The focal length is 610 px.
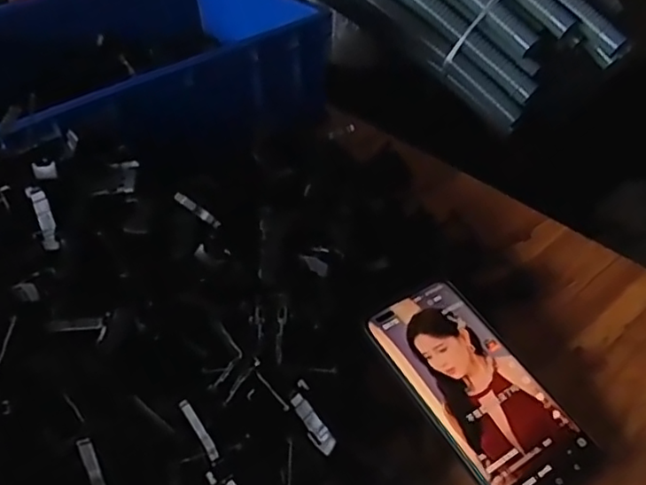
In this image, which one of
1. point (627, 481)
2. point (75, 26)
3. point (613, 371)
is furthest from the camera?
point (75, 26)

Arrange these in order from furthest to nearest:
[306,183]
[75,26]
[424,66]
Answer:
[424,66] → [75,26] → [306,183]

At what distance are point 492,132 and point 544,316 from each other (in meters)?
0.40

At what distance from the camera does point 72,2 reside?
708 millimetres

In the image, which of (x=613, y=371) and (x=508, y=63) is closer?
(x=613, y=371)

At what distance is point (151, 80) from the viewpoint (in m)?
0.55

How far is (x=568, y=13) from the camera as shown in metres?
0.76

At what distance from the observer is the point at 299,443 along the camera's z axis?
36.5cm

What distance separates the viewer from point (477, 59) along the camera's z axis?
30.58 inches

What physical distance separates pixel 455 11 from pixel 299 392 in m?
0.59

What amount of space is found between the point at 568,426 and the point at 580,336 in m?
0.09

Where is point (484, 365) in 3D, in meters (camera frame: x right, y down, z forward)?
(0.108, 0.083, 0.406)

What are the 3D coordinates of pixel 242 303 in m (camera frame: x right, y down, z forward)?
(-0.052, 0.040, 0.403)

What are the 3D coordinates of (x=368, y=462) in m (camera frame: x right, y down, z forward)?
(0.027, 0.130, 0.362)

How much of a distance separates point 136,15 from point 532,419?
0.63 m

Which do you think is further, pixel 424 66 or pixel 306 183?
pixel 424 66

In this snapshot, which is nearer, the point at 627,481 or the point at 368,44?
the point at 627,481

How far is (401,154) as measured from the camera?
620 mm

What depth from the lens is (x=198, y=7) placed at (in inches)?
31.09

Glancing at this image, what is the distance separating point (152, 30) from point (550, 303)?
1.838 feet

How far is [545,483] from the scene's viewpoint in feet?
1.17

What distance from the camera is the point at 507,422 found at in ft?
1.25

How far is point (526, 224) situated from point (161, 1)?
1.671 feet
